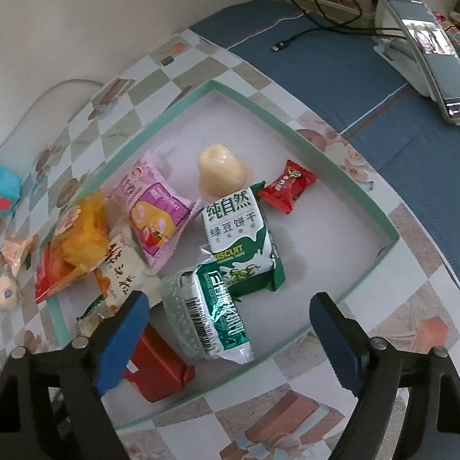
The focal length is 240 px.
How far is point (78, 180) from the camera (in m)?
0.288
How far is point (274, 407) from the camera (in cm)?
14.0
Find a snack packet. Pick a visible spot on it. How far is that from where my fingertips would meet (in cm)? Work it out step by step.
Where the fingertips would meet: at (229, 293), depth: about 12.9 cm
Snack packet: at (243, 247), depth: about 15.7 cm
Forward = object depth - fingertip depth = 15.7 - 12.9 = 2.8 cm
Right of the fingertips: about 0.9 cm
Down from the fingertips: about -2.3 cm
Distance = sqrt(forward^2 + right^2 + down^2) = sqrt(2.8^2 + 0.9^2 + (-2.3)^2) = 3.7 cm
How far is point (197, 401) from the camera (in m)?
0.158
